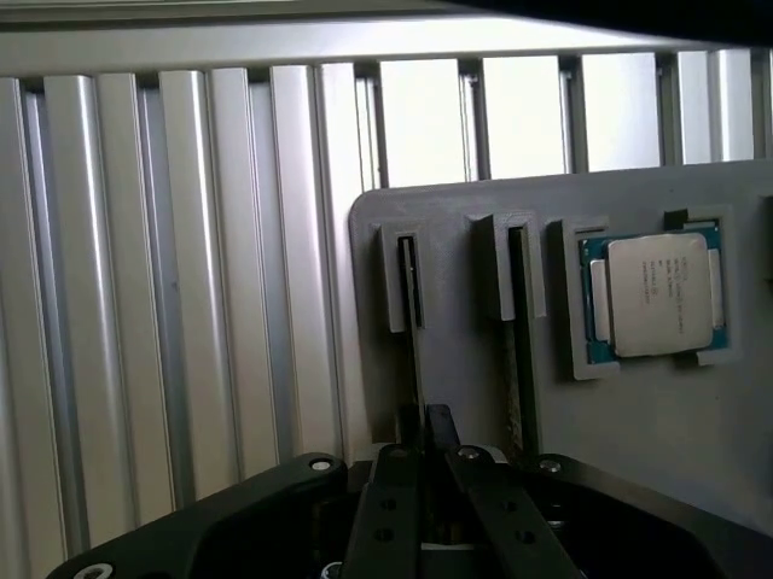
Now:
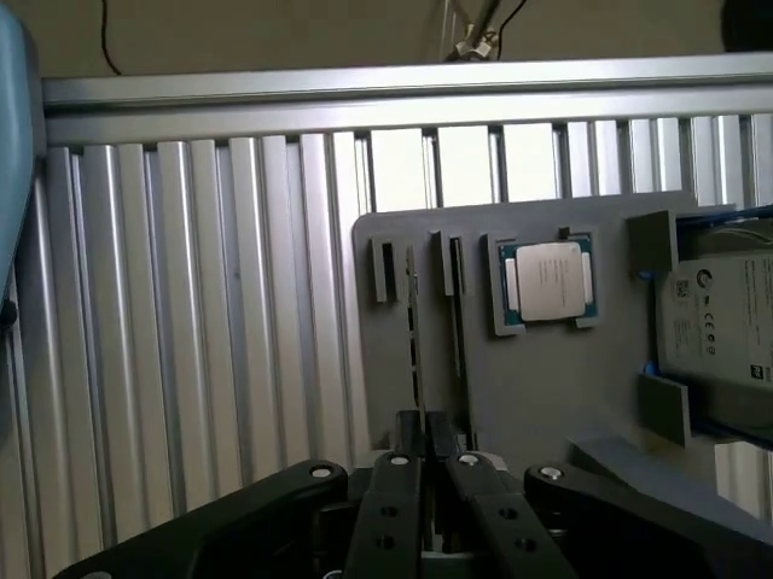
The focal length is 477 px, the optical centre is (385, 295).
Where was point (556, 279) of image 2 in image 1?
[669, 290]
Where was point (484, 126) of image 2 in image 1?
[554, 56]
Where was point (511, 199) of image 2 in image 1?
[593, 168]
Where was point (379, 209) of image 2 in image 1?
[393, 183]
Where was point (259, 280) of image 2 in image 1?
[207, 291]
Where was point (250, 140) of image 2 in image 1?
[192, 75]
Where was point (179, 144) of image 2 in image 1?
[79, 79]
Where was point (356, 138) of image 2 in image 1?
[358, 74]
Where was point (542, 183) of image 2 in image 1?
[639, 145]
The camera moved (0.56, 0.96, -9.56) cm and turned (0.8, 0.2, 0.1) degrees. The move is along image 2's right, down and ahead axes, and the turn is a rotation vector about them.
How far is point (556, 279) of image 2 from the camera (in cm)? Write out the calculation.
Match in image 1: (669, 290)
Lens distortion: small
Without the rotation = (669, 290) rotated by (-0.8, -0.2, -0.1) degrees = (667, 296)
Shift in x = 667 - 556 = 111 px
Pixels from centre = 667 - 385 = 282 px
Depth = (focal length * move right - pixels from centre * move ahead) / shift = (477 * 0.56 - 282 * (-9.56)) / 111 = (267.12 - (-2695.92)) / 111 = 2963.04 / 111 = 26.7 cm
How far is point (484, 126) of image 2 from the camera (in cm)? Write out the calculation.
Match in image 1: (554, 56)
Lens distortion: small
Without the rotation = (554, 56) rotated by (-0.8, -0.2, -0.1) degrees = (551, 64)
Shift in x = 551 - 484 = 67 px
Pixels from centre = 551 - 385 = 166 px
Depth = (focal length * move right - pixels from centre * move ahead) / shift = (477 * 0.56 - 166 * (-9.56)) / 67 = (267.12 - (-1586.96)) / 67 = 1854.08 / 67 = 27.7 cm
